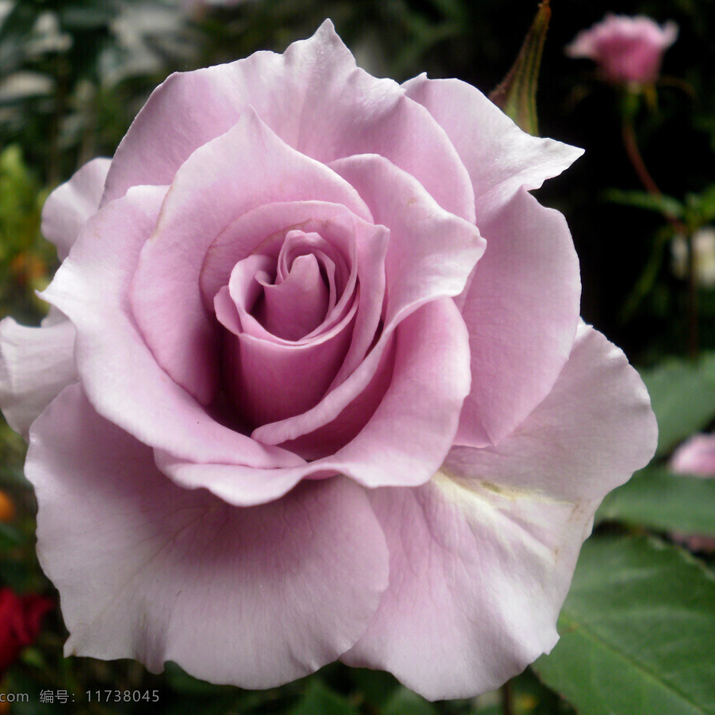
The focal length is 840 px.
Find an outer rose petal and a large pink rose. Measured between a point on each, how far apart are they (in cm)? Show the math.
Outer rose petal: at (506, 533), depth ≈ 13.2 cm
Large pink rose: at (316, 384), depth ≈ 14.1 cm
Offset in the image plane ≈ 3.8 cm
Depth offset = 14.1 − 13.2 = 0.9 cm
Total distance = √(offset in the image plane² + depth offset²) = √(3.8² + 0.9²) = 3.9 cm
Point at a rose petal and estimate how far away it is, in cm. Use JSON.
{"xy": [297, 115], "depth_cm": 14.8}
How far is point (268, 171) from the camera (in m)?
0.141
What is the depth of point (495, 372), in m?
0.137
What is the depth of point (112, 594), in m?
0.130
